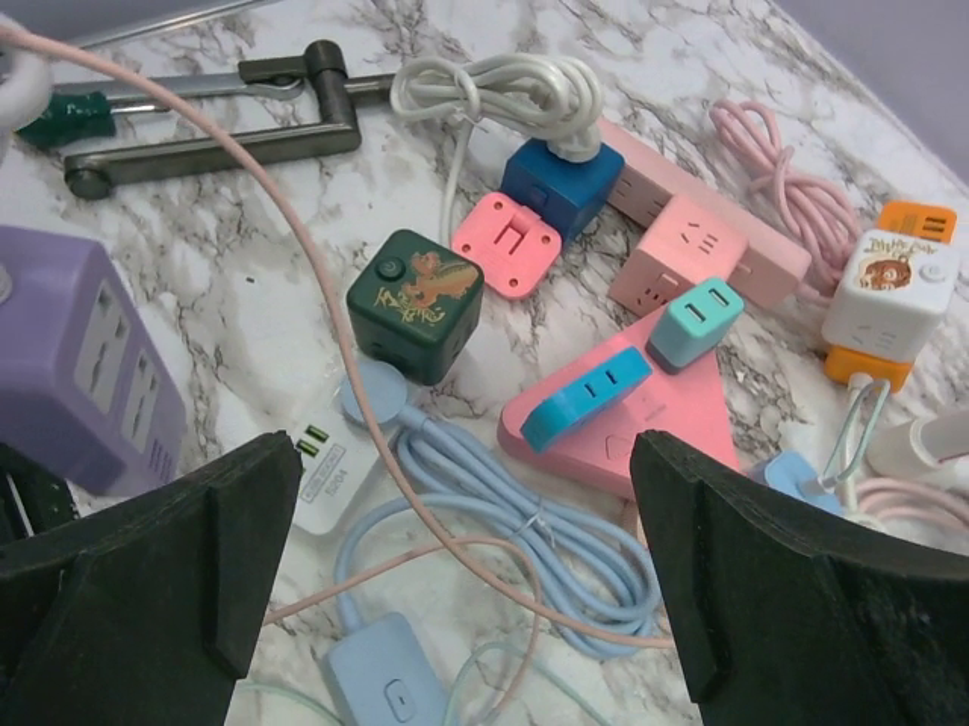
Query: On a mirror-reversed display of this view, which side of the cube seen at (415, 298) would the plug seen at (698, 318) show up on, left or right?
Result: left
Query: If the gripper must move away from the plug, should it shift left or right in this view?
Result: left
